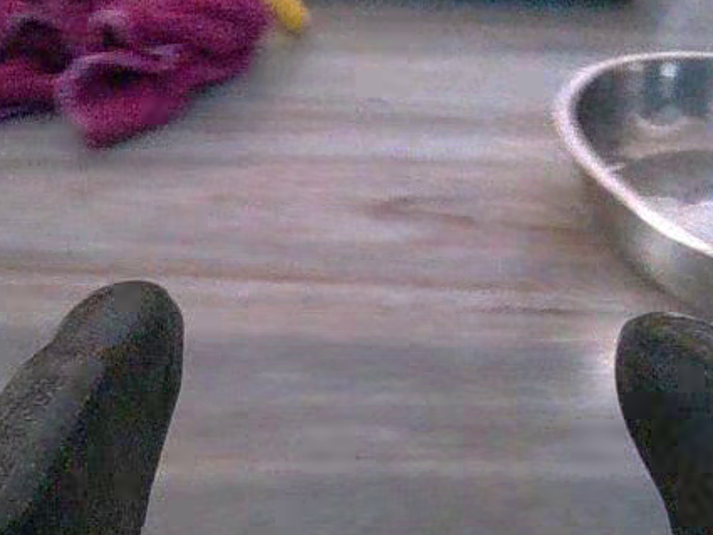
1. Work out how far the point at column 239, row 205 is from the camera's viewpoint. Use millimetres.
I'd say 201 millimetres.
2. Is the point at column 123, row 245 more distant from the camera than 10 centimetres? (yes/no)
yes
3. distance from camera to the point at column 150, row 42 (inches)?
9.2 inches.
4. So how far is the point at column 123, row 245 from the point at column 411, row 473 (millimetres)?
I'd say 102 millimetres.
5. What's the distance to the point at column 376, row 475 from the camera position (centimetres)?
12.8 centimetres from the camera.
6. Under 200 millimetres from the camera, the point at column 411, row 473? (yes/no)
yes
